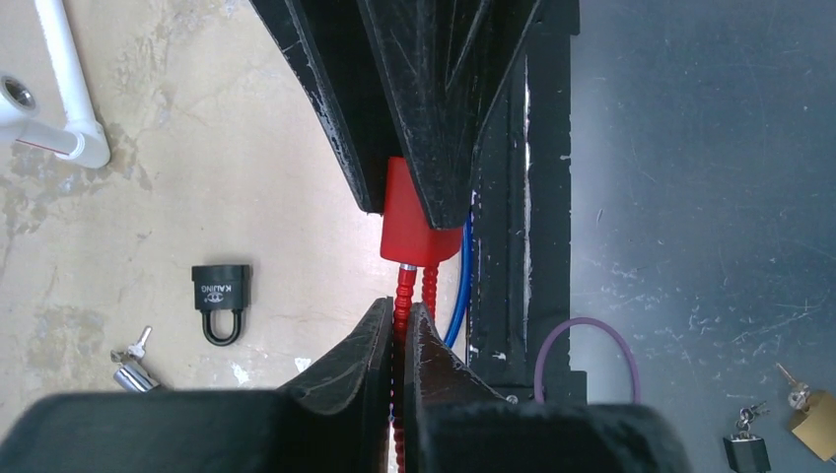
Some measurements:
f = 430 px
From where this photo was taken, how far away is the small black padlock at pixel <222, 280>, in cm? Roughly is fine. 45 centimeters
Is the small black padlock at pixel <222, 280>'s width bigger than 3 centimeters? (yes/no) Yes
How long is the small black padlock at pixel <222, 280> in actual size, in cm? Roughly is fine. 9 centimeters
